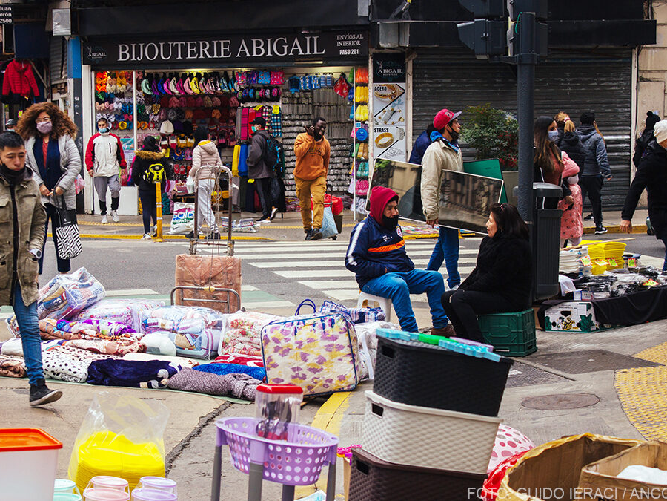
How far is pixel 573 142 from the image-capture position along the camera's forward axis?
14.2 meters

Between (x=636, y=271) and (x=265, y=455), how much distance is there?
713 cm

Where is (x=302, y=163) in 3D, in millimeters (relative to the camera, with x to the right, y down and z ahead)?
(-539, -1519, 16025)

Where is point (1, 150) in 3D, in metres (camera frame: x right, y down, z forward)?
(-2.22, -0.67, 6.08)

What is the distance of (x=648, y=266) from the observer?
399 inches

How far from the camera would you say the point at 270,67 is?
2047 centimetres

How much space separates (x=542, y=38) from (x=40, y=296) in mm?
4975

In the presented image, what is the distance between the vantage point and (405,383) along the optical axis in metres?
3.84

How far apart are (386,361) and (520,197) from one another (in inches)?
182

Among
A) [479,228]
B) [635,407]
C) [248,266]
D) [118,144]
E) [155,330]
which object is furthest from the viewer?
[118,144]

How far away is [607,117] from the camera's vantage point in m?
20.8

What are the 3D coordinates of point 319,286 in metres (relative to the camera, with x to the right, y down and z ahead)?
(-0.17, 0.44, 11.40)

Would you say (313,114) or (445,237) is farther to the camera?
(313,114)

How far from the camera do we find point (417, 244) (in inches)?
636

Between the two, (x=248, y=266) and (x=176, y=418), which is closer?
(x=176, y=418)

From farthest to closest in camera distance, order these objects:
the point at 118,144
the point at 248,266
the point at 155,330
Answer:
the point at 118,144 > the point at 248,266 > the point at 155,330

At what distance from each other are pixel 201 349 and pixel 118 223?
12.3 metres

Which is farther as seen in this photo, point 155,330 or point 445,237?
point 445,237

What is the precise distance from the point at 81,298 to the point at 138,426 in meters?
3.91

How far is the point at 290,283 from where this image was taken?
456 inches

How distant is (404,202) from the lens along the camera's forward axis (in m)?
10.4

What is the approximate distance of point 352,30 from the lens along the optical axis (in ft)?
64.6

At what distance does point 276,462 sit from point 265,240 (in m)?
13.2
